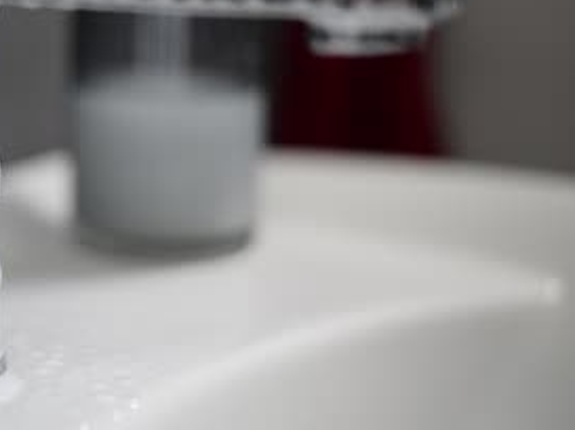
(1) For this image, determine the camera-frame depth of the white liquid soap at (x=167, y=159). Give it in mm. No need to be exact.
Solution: 775 millimetres
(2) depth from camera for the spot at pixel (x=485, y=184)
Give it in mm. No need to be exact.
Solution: 857 millimetres
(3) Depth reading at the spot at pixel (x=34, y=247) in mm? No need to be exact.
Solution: 786 millimetres
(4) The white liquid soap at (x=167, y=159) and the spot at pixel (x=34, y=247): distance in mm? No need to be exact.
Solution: 62 millimetres
